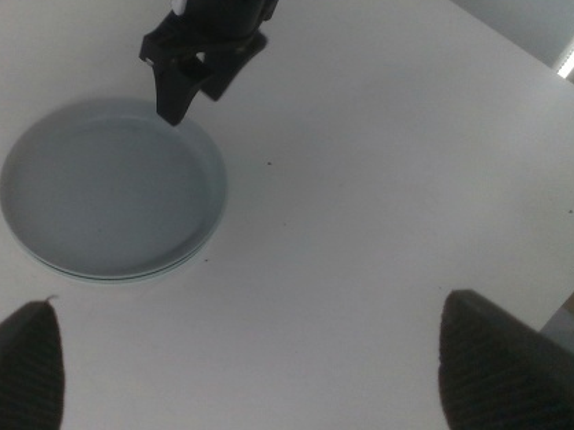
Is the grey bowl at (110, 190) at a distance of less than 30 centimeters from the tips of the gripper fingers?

No

